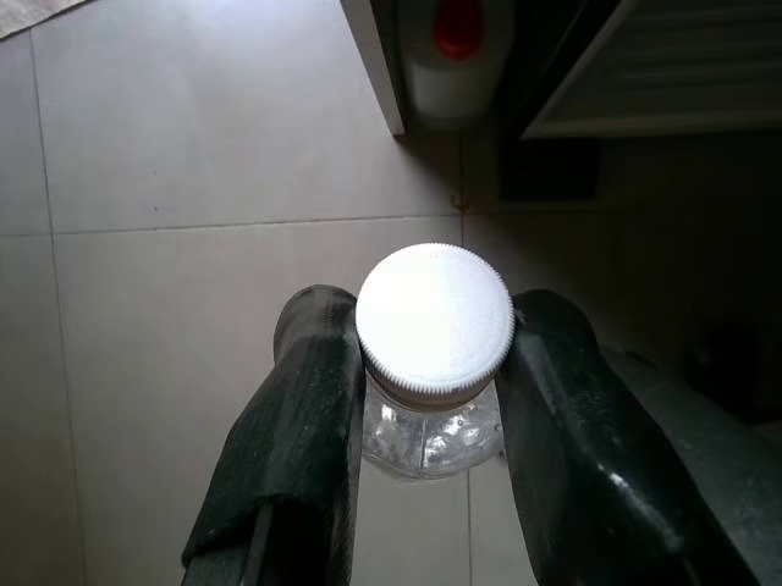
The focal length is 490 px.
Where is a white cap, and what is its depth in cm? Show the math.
Position in the image: (435, 308)
Endpoints: (414, 245), (459, 404)
Apparent size = sqrt((459 - 414)^2 + (404 - 245)^2) = 165 px
Actual size ≈ 2.9 cm
Depth = focal length * actual size / apparent size = 490 * 2.9 / 165 = 8.6 cm
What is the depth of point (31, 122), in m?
0.684
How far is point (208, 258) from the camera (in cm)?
66.7
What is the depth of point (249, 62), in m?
0.632
